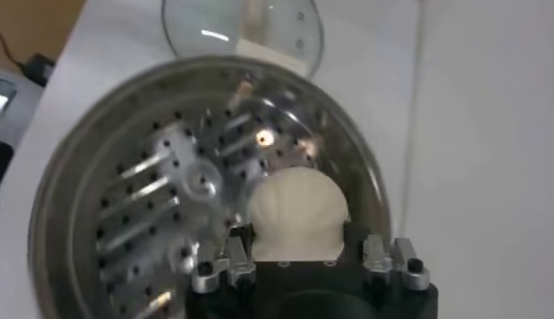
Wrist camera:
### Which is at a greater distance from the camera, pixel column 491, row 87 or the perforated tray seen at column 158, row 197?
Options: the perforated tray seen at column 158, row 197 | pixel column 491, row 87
pixel column 491, row 87

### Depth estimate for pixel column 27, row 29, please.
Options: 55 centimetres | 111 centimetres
111 centimetres

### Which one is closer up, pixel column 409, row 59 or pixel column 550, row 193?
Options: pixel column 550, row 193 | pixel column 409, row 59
pixel column 550, row 193

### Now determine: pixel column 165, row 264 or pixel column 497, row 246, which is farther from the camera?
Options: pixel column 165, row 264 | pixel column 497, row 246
pixel column 497, row 246

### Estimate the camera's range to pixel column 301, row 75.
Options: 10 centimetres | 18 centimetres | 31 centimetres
31 centimetres

